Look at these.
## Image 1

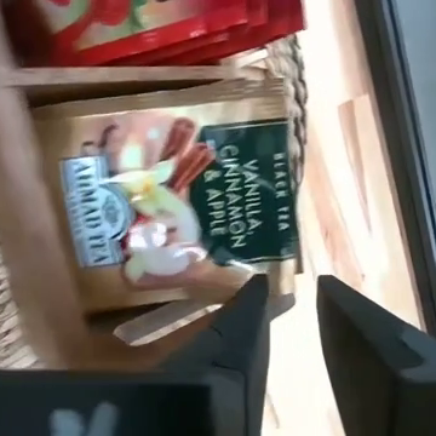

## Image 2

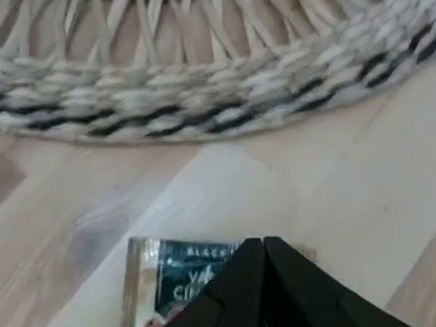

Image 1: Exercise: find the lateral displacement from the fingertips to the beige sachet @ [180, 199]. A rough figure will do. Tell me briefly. 3 centimeters to the left or so.
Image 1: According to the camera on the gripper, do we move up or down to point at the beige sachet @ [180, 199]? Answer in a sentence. Move the hand up.
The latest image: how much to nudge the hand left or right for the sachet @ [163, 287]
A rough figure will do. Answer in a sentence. I'd say 3 centimeters to the left.
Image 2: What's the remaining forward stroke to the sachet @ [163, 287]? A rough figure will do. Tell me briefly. About 3 centimeters, forward only.
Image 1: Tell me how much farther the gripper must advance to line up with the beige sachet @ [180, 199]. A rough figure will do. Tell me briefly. Something like 1 centimeter.
